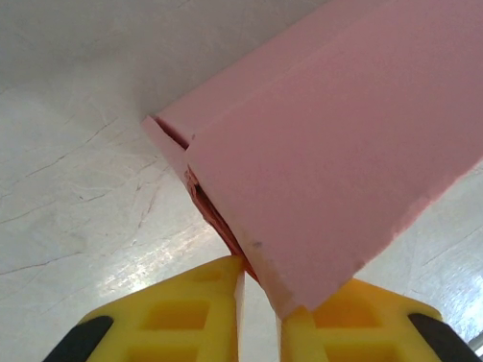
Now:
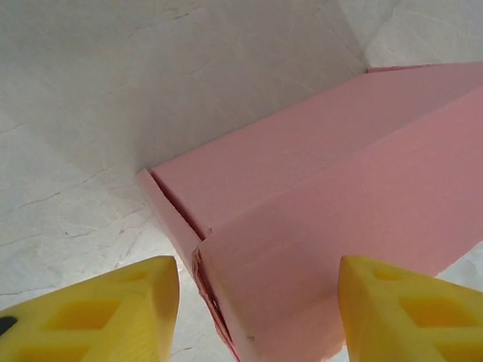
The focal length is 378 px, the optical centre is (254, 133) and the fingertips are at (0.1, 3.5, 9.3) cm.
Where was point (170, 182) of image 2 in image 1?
[170, 119]
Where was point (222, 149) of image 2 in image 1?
[227, 80]
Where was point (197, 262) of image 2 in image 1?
[193, 184]
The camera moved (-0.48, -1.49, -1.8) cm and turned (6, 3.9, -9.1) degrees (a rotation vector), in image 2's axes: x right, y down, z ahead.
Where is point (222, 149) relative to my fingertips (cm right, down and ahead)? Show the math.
In image 1: (227, 80)
Lens distortion: small
Without the rotation = (227, 80) rotated by (-6, -3.9, 9.1) degrees = (207, 114)
Parallax in y = 114 - 149 = -35 px
Pixels from centre = 114 - 133 = -19 px
Depth = (focal length * move down - pixels from centre * move ahead) / parallax = (378 * (-1.49) - (-19) * (-1.8)) / (-35) = (-563.22 - 34.2) / (-35) = -597.42 / (-35) = 17.1 cm
Right of the camera = (x - centre x) * depth / focal length = (222 - 254) * 17.1 / 378 = -1.4 cm
Down from the camera = (y - centre y) * depth / focal length = (149 - 133) * 17.1 / 378 = 0.7 cm
Offset = (right, down, depth) - fingertips = (-1.4, 0.7, 17.1) - (0.1, 3.5, 9.3) = (-1.5, -2.8, 7.8) cm
If I closed now, would that point be between the fingertips? no
